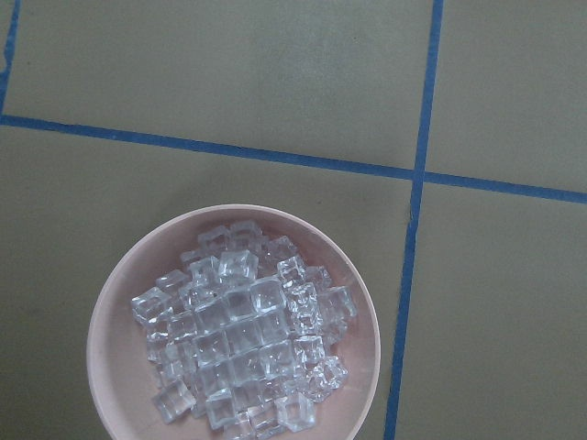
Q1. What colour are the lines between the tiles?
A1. The lines are blue.

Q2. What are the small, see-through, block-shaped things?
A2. They look like clear ice cubes.

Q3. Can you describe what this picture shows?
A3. A round pale pink bowl holding clear cubes sits on a tiled surface with blue lines between the tiles.

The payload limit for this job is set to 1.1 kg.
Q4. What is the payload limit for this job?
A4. 1.1 kg

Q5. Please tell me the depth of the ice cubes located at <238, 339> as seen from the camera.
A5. 33 cm

